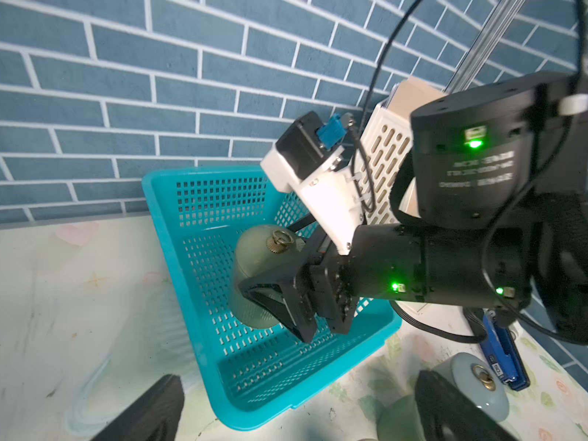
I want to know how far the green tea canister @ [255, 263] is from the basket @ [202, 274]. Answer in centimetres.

21.1 centimetres

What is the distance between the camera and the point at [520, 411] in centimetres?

40.6 centimetres

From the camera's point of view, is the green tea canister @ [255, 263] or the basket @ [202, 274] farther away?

the basket

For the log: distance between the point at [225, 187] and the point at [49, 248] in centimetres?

26.4 centimetres

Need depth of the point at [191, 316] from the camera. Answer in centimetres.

24.7 centimetres

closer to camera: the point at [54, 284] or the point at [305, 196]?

the point at [305, 196]

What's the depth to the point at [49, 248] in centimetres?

36.5 centimetres

